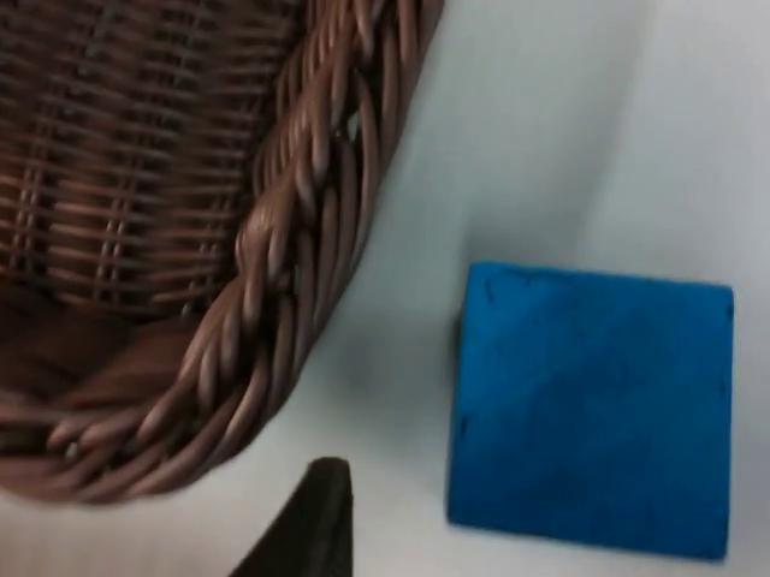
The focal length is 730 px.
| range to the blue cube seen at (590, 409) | 5.3 inches. |
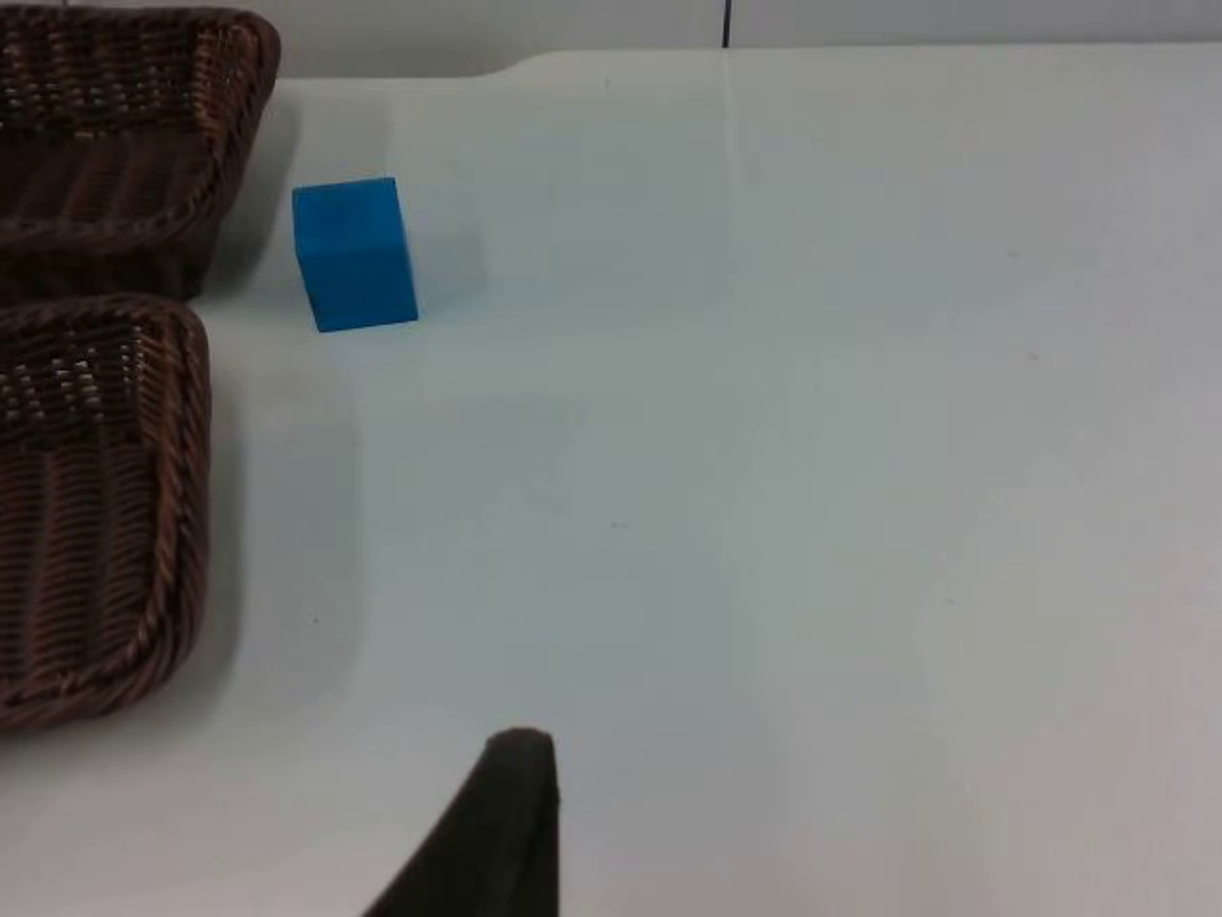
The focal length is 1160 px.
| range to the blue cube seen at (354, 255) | 20.9 inches. |
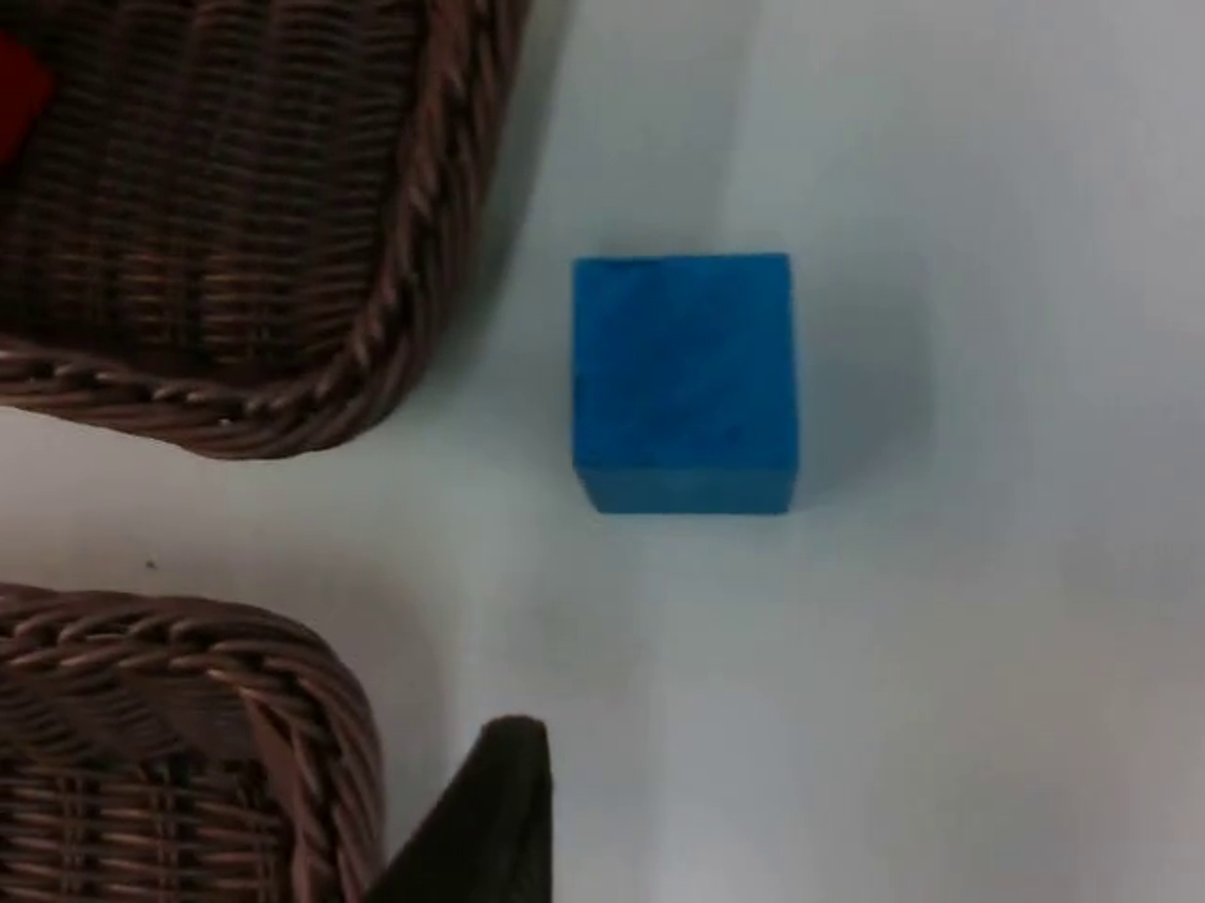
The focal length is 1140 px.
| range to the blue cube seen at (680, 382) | 9.9 inches. |
